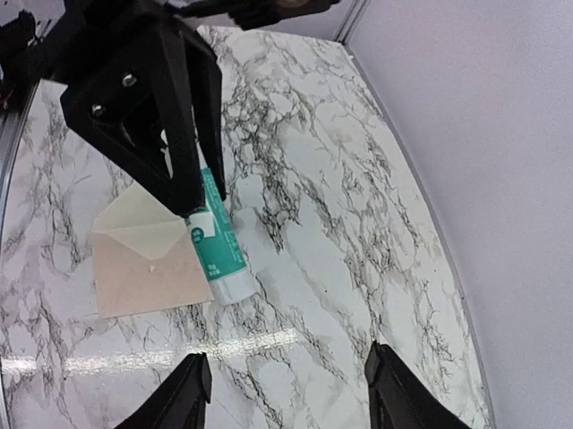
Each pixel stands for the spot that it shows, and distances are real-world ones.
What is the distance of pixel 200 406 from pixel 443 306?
1.615 ft

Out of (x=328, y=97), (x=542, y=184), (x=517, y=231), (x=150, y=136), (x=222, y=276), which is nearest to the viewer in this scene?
(x=222, y=276)

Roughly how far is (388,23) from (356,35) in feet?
0.414

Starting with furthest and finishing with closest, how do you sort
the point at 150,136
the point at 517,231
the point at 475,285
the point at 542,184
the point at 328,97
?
the point at 328,97, the point at 475,285, the point at 517,231, the point at 542,184, the point at 150,136

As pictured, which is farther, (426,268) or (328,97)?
(328,97)

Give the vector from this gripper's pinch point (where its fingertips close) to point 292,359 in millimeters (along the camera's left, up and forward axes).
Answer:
(-15, -130, 259)

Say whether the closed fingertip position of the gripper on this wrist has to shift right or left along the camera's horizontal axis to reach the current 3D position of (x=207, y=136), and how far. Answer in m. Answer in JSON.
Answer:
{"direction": "left", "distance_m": 0.036}

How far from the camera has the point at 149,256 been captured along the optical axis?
0.355 meters

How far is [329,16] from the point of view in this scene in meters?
0.727

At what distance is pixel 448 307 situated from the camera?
462 mm

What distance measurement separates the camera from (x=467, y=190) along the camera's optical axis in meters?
0.492

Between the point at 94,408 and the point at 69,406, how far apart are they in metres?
0.031

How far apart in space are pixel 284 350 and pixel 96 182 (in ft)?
1.095

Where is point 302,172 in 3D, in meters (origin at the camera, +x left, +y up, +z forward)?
(-0.037, 0.065, 0.490)

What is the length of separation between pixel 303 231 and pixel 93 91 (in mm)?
357

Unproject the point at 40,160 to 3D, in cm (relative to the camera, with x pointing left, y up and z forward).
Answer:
(35.1, 7.7, 35.7)

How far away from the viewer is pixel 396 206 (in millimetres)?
524

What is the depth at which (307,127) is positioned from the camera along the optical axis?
0.542 m

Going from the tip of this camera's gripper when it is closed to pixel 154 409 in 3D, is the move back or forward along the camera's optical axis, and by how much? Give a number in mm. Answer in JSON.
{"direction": "back", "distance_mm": 34}

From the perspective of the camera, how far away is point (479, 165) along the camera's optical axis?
1.523 feet

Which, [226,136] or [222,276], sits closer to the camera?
[222,276]

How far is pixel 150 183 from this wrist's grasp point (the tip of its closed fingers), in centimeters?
9.0

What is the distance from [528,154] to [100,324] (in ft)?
2.110

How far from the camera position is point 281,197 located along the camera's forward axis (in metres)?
0.455

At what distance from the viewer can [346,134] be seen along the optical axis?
0.566 meters

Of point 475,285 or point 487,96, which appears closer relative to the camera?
point 487,96

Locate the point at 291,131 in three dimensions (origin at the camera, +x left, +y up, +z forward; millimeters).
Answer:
(-21, 140, 523)
